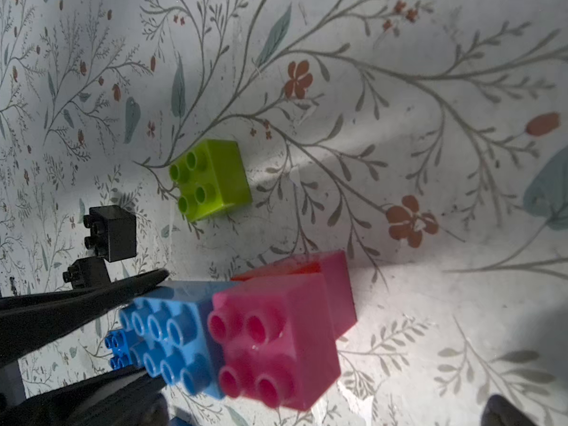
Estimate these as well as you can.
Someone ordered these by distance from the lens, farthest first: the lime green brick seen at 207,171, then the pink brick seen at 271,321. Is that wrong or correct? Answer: correct
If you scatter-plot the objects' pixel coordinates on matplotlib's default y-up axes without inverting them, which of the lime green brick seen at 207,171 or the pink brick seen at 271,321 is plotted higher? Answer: the pink brick
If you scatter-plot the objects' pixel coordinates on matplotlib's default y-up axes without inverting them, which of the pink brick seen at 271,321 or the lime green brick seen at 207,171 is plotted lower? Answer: the lime green brick
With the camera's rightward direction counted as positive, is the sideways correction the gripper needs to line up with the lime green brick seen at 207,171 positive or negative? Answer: negative
